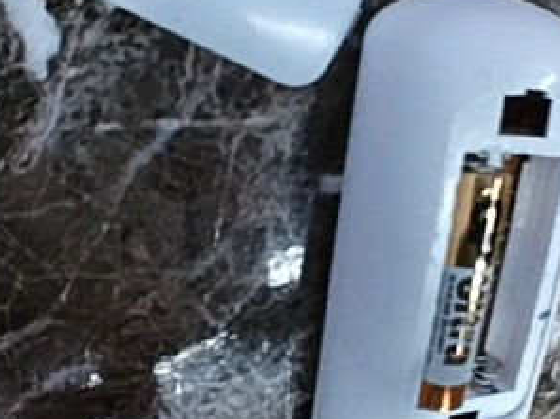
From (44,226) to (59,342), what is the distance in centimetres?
2.0

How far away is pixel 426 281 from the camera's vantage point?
0.10 metres

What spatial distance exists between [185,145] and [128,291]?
0.084ft

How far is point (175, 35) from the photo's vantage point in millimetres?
94

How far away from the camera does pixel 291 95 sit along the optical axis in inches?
4.05

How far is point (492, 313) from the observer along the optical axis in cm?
10.8

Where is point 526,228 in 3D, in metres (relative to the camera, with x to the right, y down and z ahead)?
(0.041, 0.004, 0.104)

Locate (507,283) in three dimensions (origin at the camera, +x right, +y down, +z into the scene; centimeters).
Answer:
(3.8, 1.3, 10.6)

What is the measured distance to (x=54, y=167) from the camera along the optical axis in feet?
0.31

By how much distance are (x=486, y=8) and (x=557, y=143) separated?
0.99 inches

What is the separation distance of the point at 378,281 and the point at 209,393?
0.04 metres

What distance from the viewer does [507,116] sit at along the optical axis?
9.5 centimetres

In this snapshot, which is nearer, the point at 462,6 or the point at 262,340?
the point at 462,6

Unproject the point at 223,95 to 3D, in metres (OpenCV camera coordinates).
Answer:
(-0.009, -0.017, 0.100)

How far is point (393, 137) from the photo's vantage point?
95 mm

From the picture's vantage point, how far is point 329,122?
10.6cm

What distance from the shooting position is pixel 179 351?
0.11 m

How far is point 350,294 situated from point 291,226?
15mm

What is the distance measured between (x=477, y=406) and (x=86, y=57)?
3.48 inches
